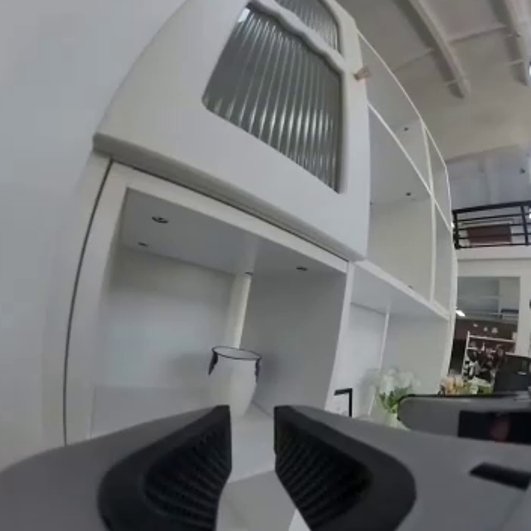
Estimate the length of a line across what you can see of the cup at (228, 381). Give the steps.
Physical size ~ 6.7 cm
Edges: (209, 378), (255, 386)
Size in the image = sqrt((255 - 209)**2 + (386 - 378)**2) = 47 px
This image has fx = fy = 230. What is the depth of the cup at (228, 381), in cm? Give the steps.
Distance = focal length * physical size / size in the image = 230 * 6.7 / 47 = 32.8 cm
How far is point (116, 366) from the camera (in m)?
0.334
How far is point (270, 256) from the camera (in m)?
0.265
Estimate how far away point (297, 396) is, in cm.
30.5
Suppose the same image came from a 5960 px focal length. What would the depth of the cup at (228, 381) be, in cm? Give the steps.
Distance = focal length * physical size / size in the image = 5960 * 6.7 / 47 = 849.6 cm
